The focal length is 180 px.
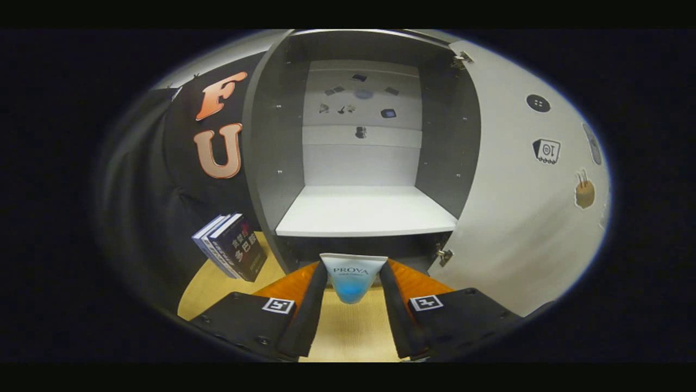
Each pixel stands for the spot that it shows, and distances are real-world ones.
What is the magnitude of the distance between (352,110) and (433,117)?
0.253m

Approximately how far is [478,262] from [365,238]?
1.469 ft

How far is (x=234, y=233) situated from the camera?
1.426 ft

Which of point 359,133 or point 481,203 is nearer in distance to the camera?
point 481,203

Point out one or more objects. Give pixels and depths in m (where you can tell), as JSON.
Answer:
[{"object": "white-and-blue tube", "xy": [353, 277]}, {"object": "open cabinet", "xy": [366, 212], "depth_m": 0.419}]

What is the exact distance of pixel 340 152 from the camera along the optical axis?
1.828 ft

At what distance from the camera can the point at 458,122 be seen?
0.317 meters

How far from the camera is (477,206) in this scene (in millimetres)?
288

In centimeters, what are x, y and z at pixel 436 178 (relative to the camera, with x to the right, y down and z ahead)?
(24.1, -8.0, 46.9)

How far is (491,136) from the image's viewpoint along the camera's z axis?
0.724ft

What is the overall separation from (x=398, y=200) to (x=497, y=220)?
0.294 metres

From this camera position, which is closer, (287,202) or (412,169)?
(287,202)

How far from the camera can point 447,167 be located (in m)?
0.404

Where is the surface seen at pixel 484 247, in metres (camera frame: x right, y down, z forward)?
(0.253, 0.099, 0.262)

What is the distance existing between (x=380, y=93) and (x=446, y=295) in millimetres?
618

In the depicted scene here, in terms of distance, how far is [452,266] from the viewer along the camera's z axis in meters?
0.366

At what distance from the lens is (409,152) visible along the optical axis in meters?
0.567
